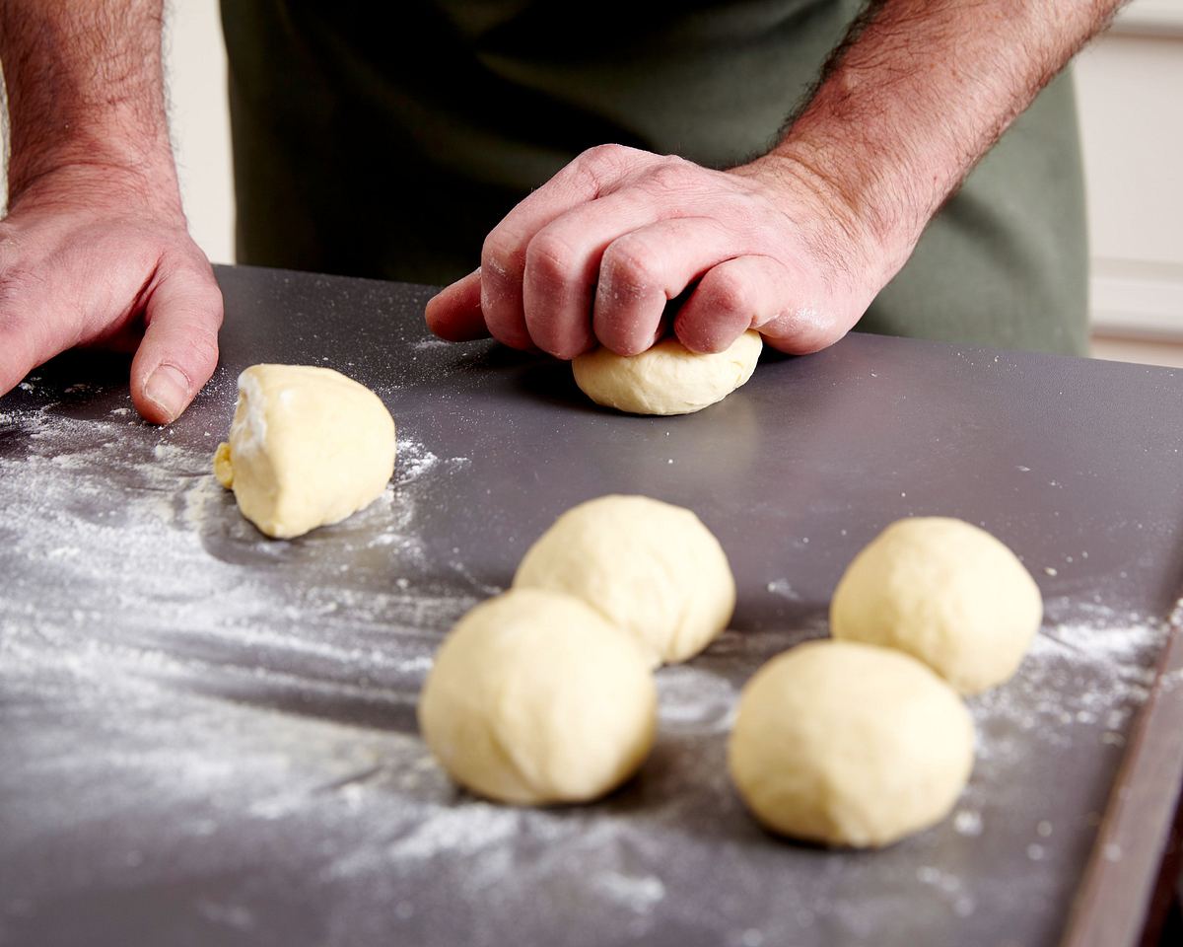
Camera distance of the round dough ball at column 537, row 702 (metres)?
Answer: 0.573 metres.
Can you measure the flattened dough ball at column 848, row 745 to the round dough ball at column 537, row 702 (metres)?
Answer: 0.093 metres.
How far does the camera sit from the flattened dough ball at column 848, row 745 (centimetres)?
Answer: 55.9 centimetres.
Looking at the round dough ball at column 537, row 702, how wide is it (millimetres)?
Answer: 71 millimetres.
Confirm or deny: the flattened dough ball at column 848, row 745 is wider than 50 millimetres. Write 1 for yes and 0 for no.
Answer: 1
